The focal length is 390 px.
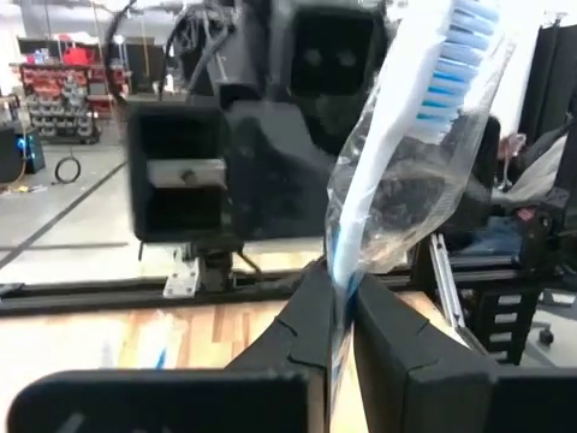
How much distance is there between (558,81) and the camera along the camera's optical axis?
3386 mm

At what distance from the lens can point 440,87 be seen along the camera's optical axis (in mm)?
89

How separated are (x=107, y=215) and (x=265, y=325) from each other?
10.080ft

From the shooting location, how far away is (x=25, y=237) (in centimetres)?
288.2

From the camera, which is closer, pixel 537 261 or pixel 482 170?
pixel 482 170

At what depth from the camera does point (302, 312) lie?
8.0cm

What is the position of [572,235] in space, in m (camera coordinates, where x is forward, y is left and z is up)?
(0.676, -0.513, -0.034)

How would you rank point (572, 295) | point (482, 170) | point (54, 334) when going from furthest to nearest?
point (572, 295) → point (54, 334) → point (482, 170)

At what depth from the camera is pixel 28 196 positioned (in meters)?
3.676

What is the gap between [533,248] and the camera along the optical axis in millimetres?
697

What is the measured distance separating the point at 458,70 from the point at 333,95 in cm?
11.1

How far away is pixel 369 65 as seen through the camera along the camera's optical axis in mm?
192

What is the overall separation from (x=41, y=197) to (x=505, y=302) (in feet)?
13.119

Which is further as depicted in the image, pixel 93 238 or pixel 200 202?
pixel 93 238

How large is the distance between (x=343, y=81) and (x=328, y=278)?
125 millimetres

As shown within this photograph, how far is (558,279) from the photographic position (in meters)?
0.706

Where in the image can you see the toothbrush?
(380, 142)

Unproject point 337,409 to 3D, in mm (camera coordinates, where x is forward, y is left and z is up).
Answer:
(437, -56, -219)
